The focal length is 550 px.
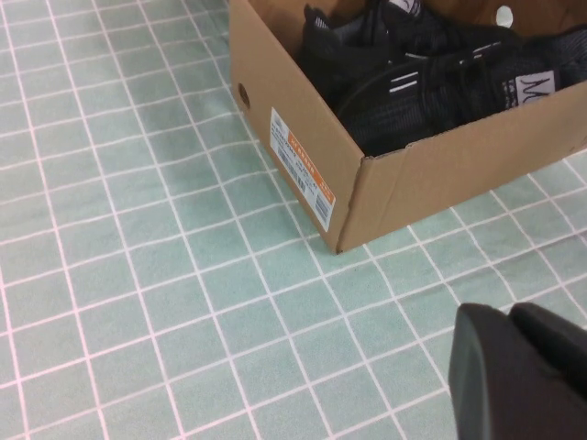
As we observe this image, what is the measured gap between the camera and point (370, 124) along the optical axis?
1.520 feet

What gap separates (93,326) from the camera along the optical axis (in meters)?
0.416

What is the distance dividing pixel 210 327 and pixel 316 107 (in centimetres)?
18.3

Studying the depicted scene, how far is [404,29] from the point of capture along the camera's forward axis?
0.508 m

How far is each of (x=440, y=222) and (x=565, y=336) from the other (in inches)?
15.97

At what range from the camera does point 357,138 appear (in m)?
0.467

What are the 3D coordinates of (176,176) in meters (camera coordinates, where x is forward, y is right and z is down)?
(0.498, -0.102, -0.046)

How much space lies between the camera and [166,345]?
16.25 inches

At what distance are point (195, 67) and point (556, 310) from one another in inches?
16.11

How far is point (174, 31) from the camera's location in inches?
23.70

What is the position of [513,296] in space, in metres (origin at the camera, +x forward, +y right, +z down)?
(0.459, 0.183, 0.056)

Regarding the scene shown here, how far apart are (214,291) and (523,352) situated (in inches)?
14.22

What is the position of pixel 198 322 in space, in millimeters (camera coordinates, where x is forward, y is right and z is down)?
(425, -70, 72)

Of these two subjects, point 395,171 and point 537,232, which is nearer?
point 395,171

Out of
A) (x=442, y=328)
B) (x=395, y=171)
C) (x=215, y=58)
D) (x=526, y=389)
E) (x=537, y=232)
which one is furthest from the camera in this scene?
(x=215, y=58)

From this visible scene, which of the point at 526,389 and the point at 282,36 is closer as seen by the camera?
the point at 526,389

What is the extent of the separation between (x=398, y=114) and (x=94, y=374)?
0.313 m

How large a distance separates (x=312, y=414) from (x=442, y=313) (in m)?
0.135

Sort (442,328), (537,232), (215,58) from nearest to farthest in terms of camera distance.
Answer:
(442,328)
(537,232)
(215,58)

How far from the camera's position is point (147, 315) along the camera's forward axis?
0.424m

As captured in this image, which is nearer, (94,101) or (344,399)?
(344,399)

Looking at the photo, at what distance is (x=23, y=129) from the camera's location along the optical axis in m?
0.512

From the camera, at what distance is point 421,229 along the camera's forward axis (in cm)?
48.8
